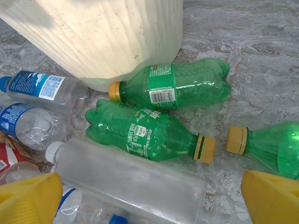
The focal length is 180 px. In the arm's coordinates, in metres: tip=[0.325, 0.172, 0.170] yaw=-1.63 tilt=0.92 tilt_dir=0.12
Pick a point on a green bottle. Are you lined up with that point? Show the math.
Green bottle: pixel (145, 133)
Spot straight below the gripper: (175, 190)
Gap right in the picture ≈ -0.027 m
Gap up in the picture ≈ 0.057 m
Picture right, in the arm's axes = (cos(yaw), sin(yaw)) = (cos(-1.63), sin(-1.63)) = (-0.059, -0.998)
Picture up, in the arm's axes = (-sin(yaw), cos(yaw)) = (0.998, -0.059)
Move = gap right · picture right + gap up · picture up = -0.027 · (-0.059, -0.998) + 0.057 · (0.998, -0.059) = (0.058, 0.024) m
Target = tip + move = (0.325, 0.172) + (0.058, 0.024) = (0.383, 0.196) m
Length of the move = √(0.058² + 0.024²) = 0.063 m
Lined up (within 0.02 m)? 0.063 ≥ 0.02, so no
